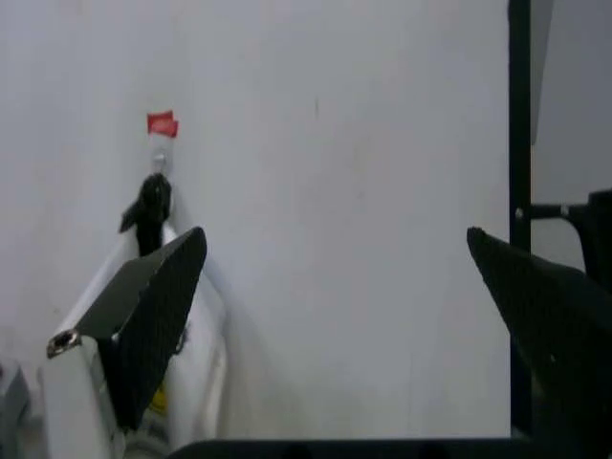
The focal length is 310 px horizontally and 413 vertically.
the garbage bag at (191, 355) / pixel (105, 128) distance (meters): 0.36
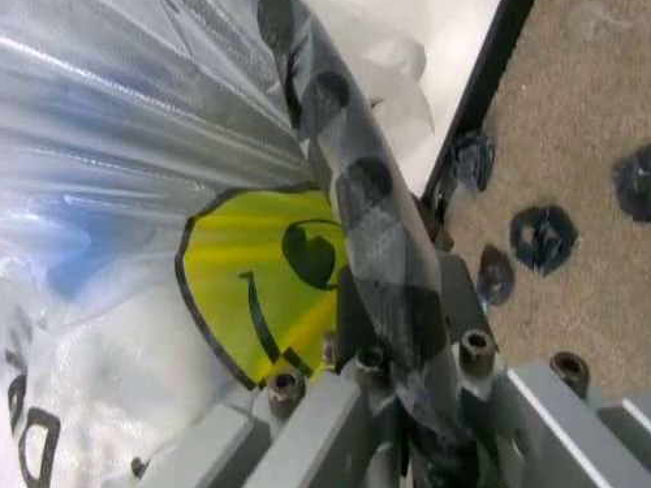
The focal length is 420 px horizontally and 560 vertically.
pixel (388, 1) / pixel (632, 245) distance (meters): 0.32
